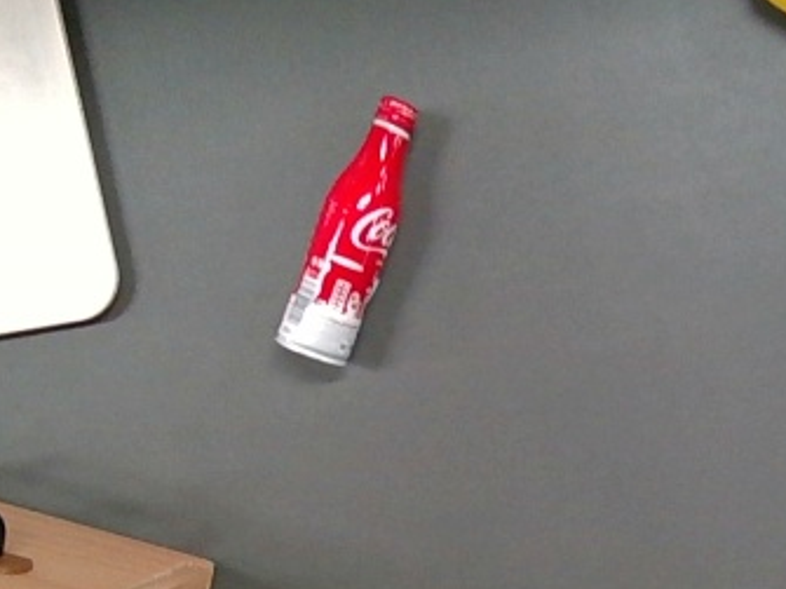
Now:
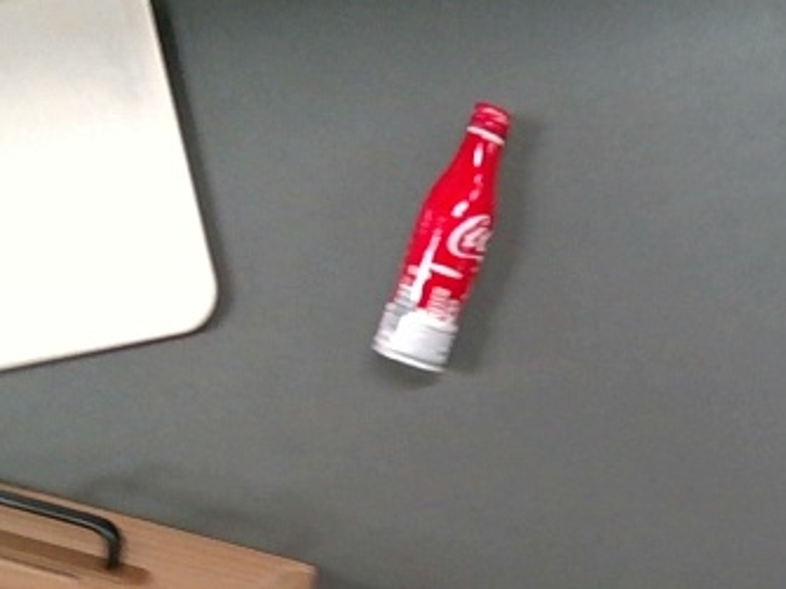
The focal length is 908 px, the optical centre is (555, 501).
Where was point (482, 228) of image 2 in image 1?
[385, 222]
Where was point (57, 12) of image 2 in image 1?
out of view
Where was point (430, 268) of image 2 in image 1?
[332, 260]
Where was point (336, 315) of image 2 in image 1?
[241, 307]
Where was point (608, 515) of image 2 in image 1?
[514, 514]
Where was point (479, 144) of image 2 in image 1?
[385, 137]
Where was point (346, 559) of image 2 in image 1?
[246, 556]
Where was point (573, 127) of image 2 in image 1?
[482, 124]
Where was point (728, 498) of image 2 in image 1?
[635, 499]
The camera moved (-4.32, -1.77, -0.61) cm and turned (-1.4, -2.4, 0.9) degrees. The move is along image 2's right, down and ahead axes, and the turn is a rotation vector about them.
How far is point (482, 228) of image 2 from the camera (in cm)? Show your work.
Match in image 1: (385, 222)
Lens distortion: small
Without the rotation = (385, 222) rotated by (1.4, 2.4, -0.9) degrees = (418, 202)
Parallax in x = 418 − 482 = -64 px
Pixels from centre = 418 − 555 = -137 px
Depth = (focal length × move right − pixels from centre × move ahead) / parallax = (908 × (-4.32) − (-137) × (-0.61)) / (-64) = (-3922.56 − 83.57) / (-64) = -4006.13 / (-64) = 62.6 cm
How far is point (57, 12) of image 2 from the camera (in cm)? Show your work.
Match in image 1: out of view, so can't triangulate
Depth ≈ 66.2 cm
